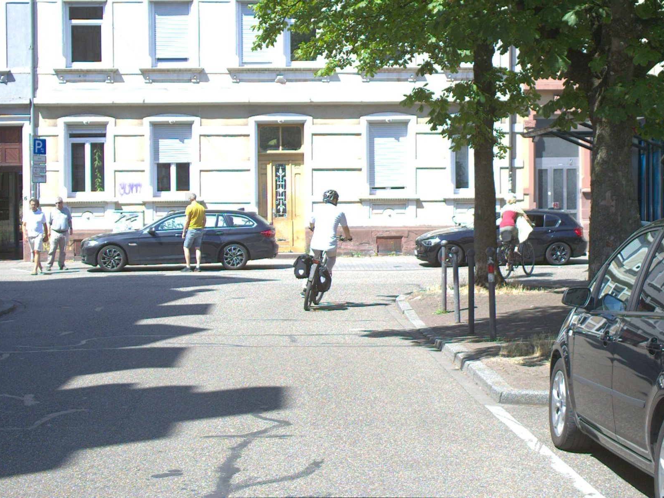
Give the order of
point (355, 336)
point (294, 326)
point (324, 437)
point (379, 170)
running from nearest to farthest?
1. point (324, 437)
2. point (355, 336)
3. point (294, 326)
4. point (379, 170)

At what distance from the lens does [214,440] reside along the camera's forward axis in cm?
980

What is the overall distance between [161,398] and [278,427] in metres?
1.79

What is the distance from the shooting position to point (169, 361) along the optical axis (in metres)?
14.7

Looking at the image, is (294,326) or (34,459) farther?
(294,326)

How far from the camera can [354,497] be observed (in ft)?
25.6

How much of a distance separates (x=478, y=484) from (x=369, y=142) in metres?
31.6

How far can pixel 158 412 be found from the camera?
1122 cm

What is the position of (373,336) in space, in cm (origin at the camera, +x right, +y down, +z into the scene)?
(52, 108, 1771)

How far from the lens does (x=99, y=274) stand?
3174 centimetres

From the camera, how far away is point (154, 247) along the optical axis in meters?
34.7

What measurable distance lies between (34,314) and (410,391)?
34.2 ft

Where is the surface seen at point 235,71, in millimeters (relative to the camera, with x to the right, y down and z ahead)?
(-2666, -4883, 39406)

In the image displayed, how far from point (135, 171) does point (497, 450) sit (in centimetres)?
3078

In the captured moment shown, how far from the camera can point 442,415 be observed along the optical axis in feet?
36.7

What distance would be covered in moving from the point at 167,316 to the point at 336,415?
962 centimetres

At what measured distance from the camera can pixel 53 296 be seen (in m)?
25.4

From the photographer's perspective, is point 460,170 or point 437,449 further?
point 460,170

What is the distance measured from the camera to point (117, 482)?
828 centimetres

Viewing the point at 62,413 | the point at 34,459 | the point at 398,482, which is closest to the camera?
the point at 398,482

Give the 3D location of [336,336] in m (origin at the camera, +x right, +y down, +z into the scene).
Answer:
(0.06, 1.08, 17.81)

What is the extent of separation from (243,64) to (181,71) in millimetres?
1734

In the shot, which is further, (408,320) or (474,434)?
(408,320)
